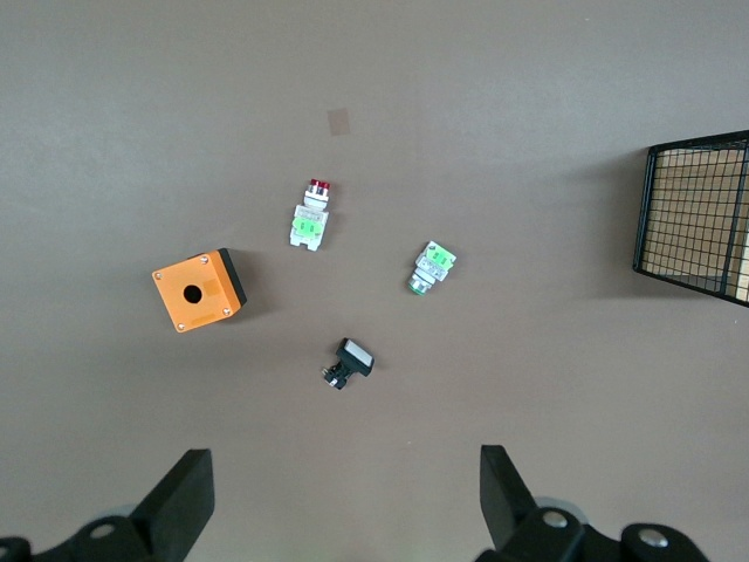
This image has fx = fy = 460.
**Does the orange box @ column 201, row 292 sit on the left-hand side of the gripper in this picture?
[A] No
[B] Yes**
B

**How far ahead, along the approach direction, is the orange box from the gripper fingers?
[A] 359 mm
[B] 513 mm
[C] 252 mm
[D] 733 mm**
A

